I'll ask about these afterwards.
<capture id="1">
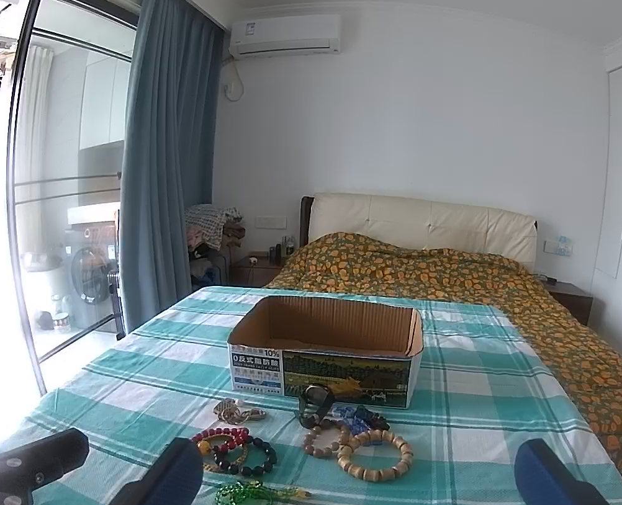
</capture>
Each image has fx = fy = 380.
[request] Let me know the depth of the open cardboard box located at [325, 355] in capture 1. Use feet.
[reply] 1.7 feet.
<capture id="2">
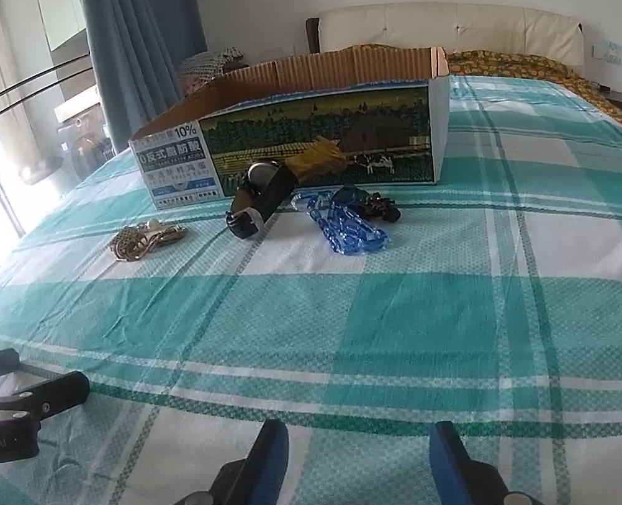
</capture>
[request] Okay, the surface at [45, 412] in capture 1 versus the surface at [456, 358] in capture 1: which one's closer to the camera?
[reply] The surface at [45, 412] in capture 1.
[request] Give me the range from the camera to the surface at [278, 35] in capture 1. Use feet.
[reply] 8.4 feet.
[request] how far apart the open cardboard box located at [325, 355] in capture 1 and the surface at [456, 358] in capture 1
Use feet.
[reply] 1.0 feet.
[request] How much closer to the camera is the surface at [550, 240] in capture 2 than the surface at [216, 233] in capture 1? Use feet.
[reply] 8.2 feet.
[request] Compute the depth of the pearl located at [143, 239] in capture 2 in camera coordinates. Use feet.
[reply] 1.0 feet.
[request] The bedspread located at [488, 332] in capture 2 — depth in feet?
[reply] 0.5 feet.
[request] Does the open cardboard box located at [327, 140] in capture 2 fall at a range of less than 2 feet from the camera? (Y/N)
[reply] Y.
